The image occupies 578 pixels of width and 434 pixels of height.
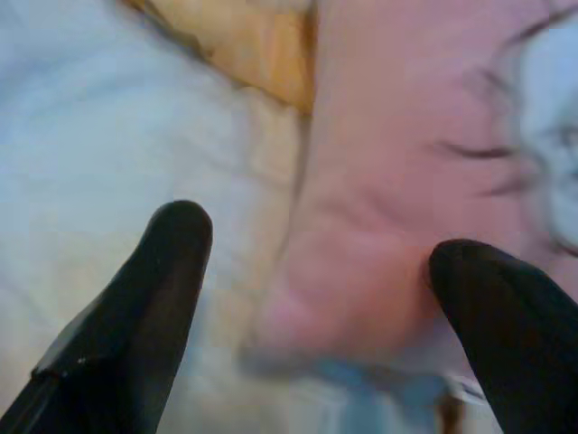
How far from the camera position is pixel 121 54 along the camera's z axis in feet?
0.807

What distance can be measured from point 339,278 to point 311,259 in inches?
0.50

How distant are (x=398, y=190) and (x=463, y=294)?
0.041 meters

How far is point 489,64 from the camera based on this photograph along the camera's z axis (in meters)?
0.133

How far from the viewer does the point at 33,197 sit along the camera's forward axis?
0.155m

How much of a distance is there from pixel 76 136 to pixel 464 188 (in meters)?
0.180

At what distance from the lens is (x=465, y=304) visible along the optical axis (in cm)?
9.0

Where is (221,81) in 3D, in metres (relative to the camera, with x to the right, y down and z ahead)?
(-0.052, -0.099, 0.266)

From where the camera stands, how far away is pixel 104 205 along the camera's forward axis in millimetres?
165

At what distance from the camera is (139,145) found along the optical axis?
19.7 centimetres

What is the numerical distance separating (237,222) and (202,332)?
6.0 cm

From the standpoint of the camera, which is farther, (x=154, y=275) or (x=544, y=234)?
(x=544, y=234)

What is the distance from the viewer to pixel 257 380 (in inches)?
5.51

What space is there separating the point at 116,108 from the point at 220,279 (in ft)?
0.408

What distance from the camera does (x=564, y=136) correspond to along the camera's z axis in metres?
0.117

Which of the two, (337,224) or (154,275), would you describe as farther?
(337,224)

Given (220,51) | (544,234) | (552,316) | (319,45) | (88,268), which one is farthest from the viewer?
(220,51)

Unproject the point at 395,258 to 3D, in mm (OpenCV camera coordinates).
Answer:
(31, 12, 113)

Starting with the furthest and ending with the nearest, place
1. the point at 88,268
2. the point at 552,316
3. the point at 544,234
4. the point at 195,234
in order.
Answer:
the point at 88,268, the point at 544,234, the point at 195,234, the point at 552,316

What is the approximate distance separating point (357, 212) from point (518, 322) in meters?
0.060

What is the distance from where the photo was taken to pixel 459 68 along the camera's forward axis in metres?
0.129

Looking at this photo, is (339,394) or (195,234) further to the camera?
(339,394)

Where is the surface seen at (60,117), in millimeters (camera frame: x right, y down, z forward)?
(-121, -53, 189)
